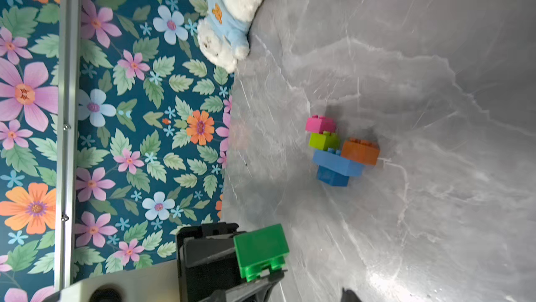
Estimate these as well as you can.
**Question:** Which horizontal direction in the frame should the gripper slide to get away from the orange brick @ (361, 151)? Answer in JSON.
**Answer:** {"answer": "left"}

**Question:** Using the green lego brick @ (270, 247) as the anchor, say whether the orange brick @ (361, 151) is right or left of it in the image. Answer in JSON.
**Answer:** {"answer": "right"}

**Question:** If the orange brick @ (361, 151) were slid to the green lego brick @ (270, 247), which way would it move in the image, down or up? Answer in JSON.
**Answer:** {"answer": "down"}

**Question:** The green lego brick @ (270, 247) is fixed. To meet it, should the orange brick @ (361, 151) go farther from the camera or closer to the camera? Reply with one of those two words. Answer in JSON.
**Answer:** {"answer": "closer"}

